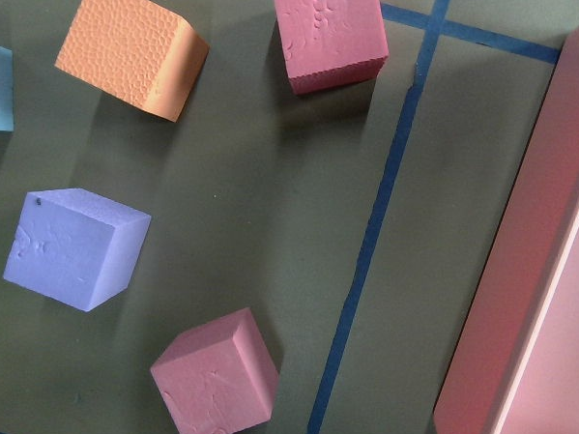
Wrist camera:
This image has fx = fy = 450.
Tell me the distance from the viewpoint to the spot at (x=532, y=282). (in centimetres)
24.0cm

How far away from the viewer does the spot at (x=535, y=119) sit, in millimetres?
306mm

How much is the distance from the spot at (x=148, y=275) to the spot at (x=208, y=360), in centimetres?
9.2cm

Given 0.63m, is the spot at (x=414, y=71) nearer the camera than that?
yes

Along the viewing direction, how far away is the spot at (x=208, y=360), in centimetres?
28.5cm

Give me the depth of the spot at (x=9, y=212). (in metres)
0.347m

